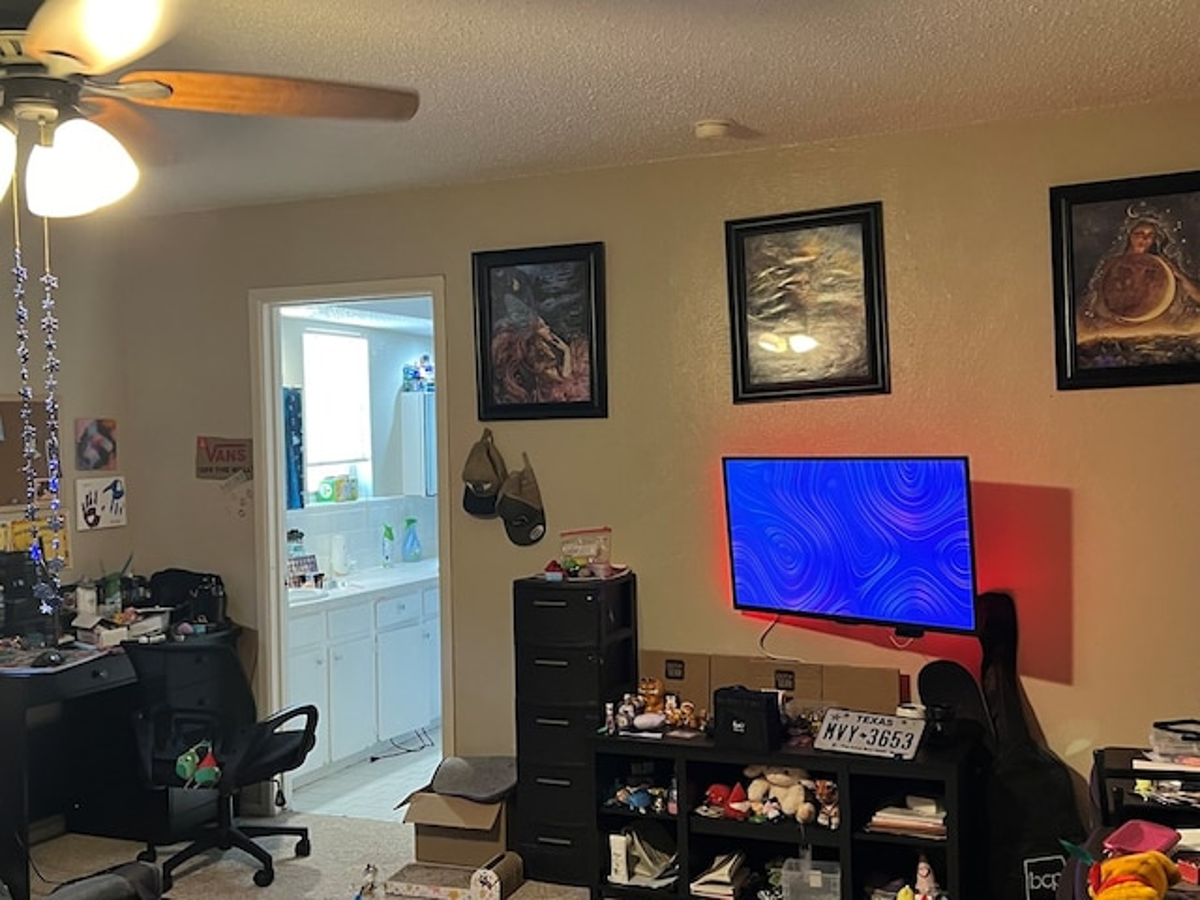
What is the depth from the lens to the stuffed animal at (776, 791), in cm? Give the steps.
Edges: (746, 795), (815, 795)
Real size across the line of sight ≈ 20.5 cm
Size in the image = 815 − 746 = 69 px
Focal length ≈ 1200 px
Depth = focal length × real size / size in the image = 1200 × 20.5 / 69 = 356.5 cm
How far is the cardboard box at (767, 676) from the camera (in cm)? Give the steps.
Edges: (710, 675), (822, 688)
Real size across the line of sight ≈ 37.5 cm
Size in the image = √((822 − 710)² + (688 − 675)²) = 113 px
Depth = focal length × real size / size in the image = 1200 × 37.5 / 113 = 398.2 cm
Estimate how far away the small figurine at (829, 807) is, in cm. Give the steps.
Edges: (826, 779), (828, 828)
Real size across the line of sight ≈ 14.4 cm
Size in the image = √((828 − 826)² + (828 − 779)²) = 49 px
Depth = focal length × real size / size in the image = 1200 × 14.4 / 49 = 352.7 cm
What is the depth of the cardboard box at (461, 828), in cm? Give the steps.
Edges: (403, 821), (506, 821)
Real size across the line of sight ≈ 34.8 cm
Size in the image = 506 − 403 = 103 px
Depth = focal length × real size / size in the image = 1200 × 34.8 / 103 = 405.4 cm
